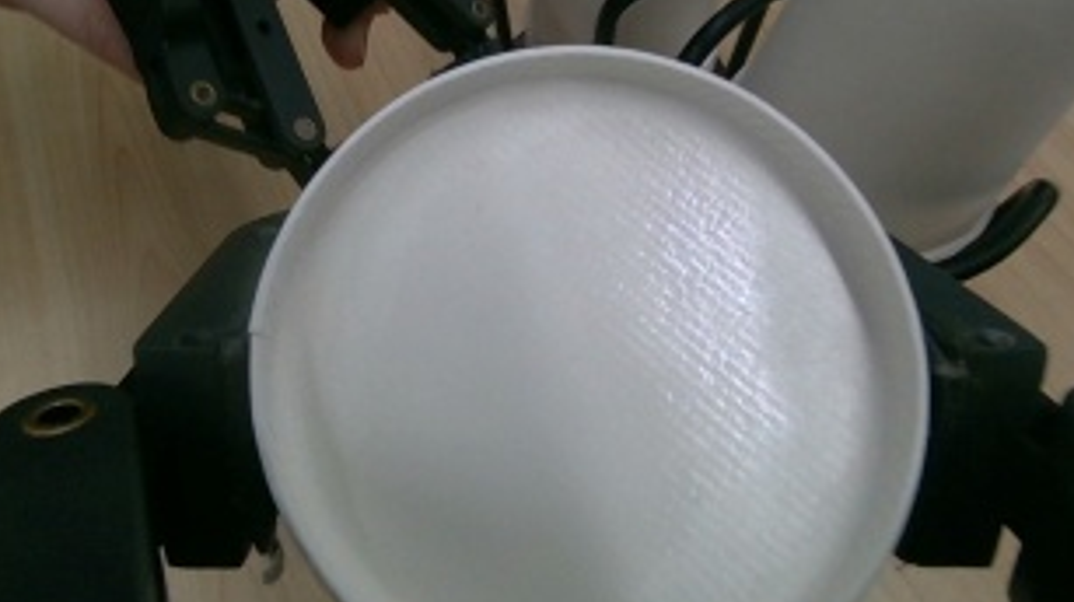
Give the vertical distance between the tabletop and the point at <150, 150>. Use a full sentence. The point at <150, 150> is 0.0 cm above the tabletop.
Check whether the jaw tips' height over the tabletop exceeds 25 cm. No
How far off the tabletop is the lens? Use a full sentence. The camera is 29.1 cm above the tabletop.
